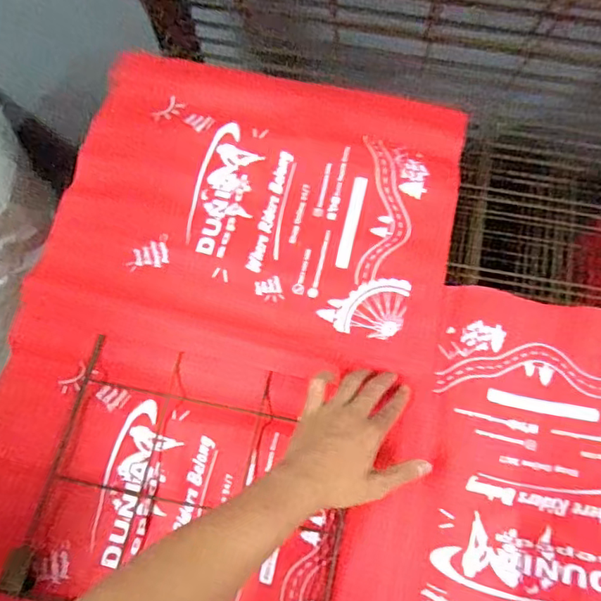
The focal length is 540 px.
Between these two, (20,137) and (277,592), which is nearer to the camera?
(277,592)

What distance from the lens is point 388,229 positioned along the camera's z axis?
2.032ft

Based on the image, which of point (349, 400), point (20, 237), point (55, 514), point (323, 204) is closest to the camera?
point (349, 400)

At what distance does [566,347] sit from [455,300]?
125 millimetres

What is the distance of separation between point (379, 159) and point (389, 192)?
0.043 m

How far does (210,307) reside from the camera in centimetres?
60.1

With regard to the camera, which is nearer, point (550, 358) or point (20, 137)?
point (550, 358)

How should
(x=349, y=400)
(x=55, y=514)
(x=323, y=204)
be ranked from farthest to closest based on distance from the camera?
(x=323, y=204) → (x=55, y=514) → (x=349, y=400)

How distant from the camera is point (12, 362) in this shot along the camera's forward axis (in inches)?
23.72

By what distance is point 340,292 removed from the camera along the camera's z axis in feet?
1.974

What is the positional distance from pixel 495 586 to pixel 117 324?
46.3cm

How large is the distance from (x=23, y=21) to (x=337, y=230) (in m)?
0.799

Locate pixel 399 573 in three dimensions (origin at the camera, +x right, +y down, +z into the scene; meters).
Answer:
(0.094, 0.258, 0.502)

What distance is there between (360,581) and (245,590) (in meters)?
0.115

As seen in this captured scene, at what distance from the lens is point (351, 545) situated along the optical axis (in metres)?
0.516

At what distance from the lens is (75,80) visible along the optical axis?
3.624 ft

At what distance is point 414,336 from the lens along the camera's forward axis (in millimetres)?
578

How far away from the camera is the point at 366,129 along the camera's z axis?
2.152ft

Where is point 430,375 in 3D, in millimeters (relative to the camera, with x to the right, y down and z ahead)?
(136, 78, 562)

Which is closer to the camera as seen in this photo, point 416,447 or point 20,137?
point 416,447

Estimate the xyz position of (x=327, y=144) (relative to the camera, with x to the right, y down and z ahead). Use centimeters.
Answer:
(3.3, -18.5, 65.0)

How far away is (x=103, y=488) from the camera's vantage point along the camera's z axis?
561 mm

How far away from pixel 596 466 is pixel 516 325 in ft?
0.524
